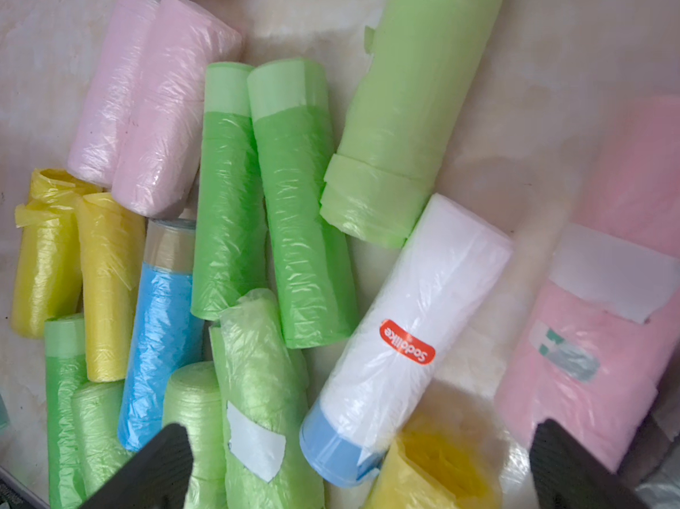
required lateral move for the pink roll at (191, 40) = left
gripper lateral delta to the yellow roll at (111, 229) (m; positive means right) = -0.18
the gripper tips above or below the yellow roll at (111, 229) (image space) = below
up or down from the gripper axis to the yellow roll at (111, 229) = down
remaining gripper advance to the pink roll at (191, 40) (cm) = 20
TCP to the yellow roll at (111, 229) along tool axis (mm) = 182
